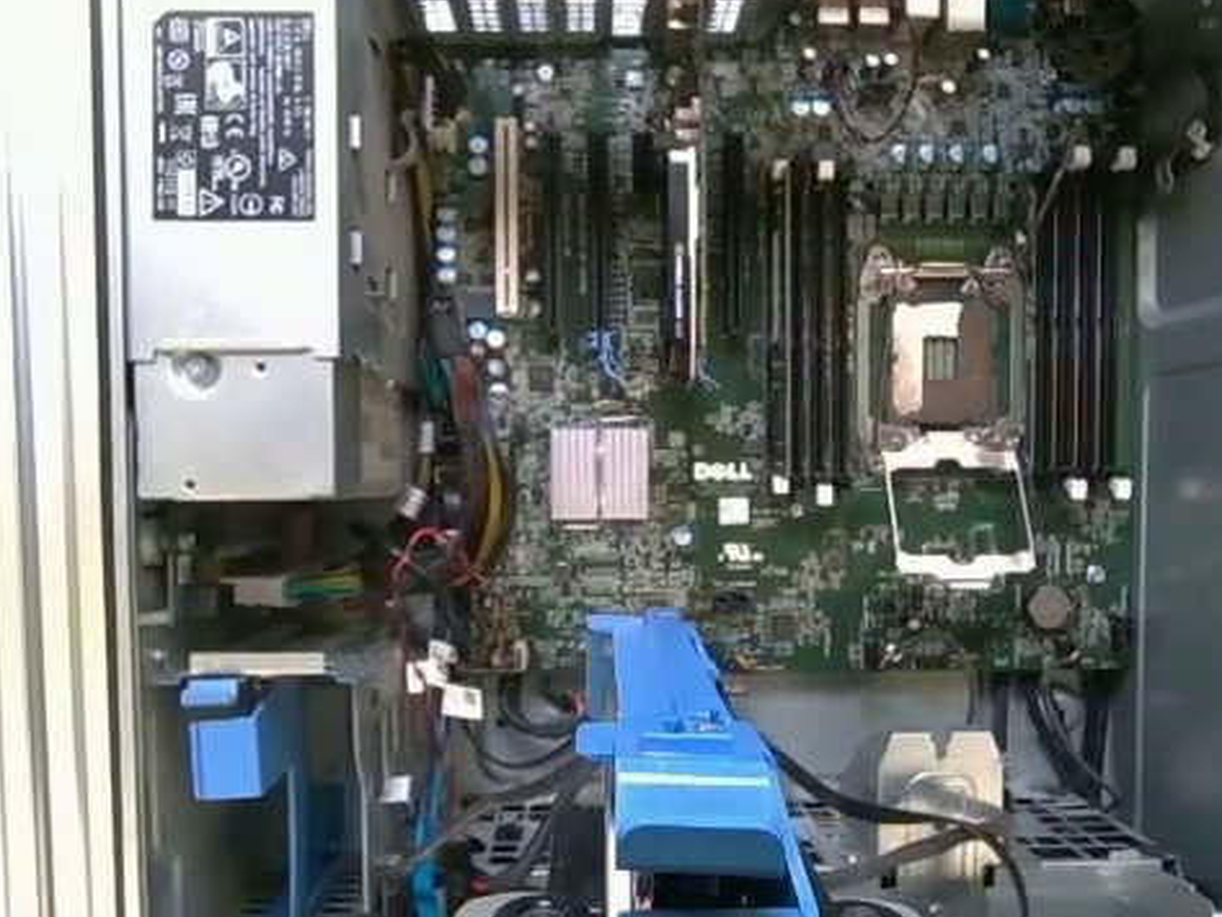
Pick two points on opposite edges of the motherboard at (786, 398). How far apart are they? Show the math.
Actual size ≈ 28.8 cm
Edge pixels: (778, 38), (793, 668)
Size in the image = sqrt((793 - 778)^2 + (668 - 38)^2) = 630 px
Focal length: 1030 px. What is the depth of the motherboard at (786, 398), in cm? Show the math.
Distance = focal length * actual size / size in the image = 1030 * 28.8 / 630 = 47.1 cm
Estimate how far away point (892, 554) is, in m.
0.473
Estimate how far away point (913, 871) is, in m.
0.392
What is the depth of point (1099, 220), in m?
0.466
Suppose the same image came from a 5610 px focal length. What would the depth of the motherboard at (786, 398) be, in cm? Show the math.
Distance = focal length * actual size / size in the image = 5610 * 28.8 / 630 = 256.5 cm
